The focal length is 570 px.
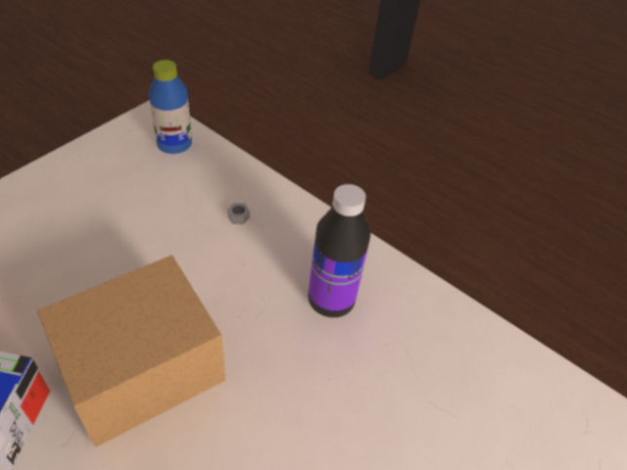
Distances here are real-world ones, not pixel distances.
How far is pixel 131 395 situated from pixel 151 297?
9.4 cm

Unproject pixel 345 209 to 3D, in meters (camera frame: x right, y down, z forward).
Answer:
(0.030, -0.024, 0.542)

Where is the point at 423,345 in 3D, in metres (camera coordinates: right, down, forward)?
(0.121, 0.122, 0.641)

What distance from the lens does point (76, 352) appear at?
1.638 feet

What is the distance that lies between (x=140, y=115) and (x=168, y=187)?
0.569ft

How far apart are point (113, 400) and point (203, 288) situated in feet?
0.65

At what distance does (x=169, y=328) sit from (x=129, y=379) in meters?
0.06

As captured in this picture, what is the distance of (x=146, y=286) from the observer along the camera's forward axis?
0.55 metres

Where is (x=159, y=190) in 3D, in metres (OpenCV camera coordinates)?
(-0.211, -0.061, 0.768)

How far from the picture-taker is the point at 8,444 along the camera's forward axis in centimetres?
49.8

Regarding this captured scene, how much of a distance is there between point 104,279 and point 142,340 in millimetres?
180

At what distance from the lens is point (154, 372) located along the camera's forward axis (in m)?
0.50

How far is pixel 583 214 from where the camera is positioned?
212.1 cm

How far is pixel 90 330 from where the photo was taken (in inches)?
20.30

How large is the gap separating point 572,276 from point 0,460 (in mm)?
1819

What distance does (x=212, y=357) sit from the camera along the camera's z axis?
21.35 inches

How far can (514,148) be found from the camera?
235.0 cm

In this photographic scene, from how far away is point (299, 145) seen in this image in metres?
2.26
